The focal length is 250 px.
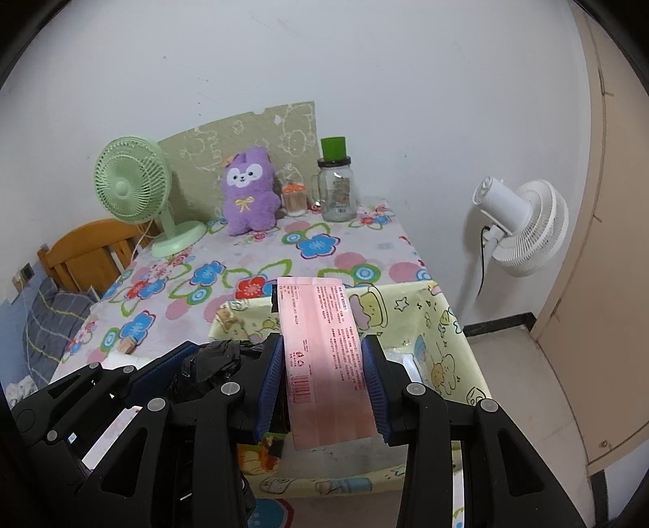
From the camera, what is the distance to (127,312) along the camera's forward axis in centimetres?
37.6

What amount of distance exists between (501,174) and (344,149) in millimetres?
536

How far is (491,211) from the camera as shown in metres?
0.51

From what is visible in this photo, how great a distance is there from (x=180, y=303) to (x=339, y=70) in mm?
625

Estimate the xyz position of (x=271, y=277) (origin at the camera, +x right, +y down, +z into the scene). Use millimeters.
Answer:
(-85, -1, 410)

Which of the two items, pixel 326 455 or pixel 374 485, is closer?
pixel 374 485

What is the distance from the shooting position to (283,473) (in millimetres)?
165

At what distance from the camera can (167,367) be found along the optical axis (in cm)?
10.9

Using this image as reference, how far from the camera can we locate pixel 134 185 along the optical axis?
0.39m

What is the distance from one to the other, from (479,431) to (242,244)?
1.753 feet

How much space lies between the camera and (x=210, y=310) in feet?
1.18

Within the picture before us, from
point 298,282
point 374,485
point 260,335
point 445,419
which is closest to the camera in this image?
point 445,419

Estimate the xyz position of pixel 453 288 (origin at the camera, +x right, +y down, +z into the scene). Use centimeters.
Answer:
(49.4, 3.8, 85.2)

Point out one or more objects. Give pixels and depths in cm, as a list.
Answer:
- black roll (215, 362): 11.3 cm
- flat pink packet (325, 353): 11.6 cm

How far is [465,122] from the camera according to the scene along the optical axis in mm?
511

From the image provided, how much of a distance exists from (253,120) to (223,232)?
304mm

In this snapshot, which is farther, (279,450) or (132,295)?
(132,295)

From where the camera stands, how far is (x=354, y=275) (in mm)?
391
